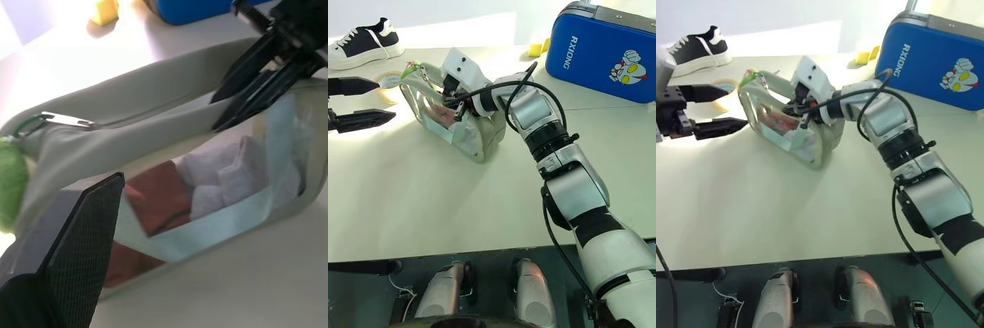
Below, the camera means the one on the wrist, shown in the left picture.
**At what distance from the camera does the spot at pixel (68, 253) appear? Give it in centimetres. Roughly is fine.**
7 cm.

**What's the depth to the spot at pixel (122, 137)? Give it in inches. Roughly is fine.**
7 in.

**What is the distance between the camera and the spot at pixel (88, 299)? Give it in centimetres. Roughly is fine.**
7 cm.

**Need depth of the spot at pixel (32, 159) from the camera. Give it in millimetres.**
215 mm.

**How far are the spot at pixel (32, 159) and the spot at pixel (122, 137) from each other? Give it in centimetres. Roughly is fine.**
7 cm.

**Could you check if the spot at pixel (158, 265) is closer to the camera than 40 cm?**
Yes.

